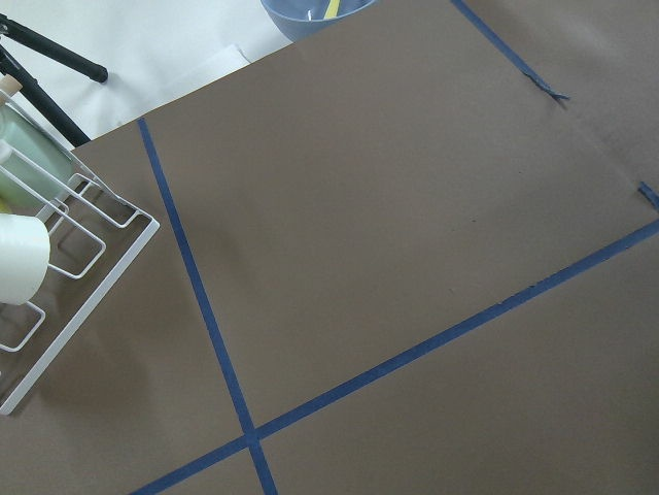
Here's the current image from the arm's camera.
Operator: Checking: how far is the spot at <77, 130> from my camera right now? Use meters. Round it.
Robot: It's 0.66 meters away.
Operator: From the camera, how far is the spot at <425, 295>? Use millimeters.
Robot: 419 millimeters.
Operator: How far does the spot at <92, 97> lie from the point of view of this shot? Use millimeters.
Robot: Estimated at 760 millimeters.
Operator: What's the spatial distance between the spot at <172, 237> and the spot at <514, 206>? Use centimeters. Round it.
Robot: I get 34 centimeters.
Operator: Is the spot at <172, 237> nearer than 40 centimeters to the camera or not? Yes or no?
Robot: no
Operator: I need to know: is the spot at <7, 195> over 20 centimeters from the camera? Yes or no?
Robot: yes
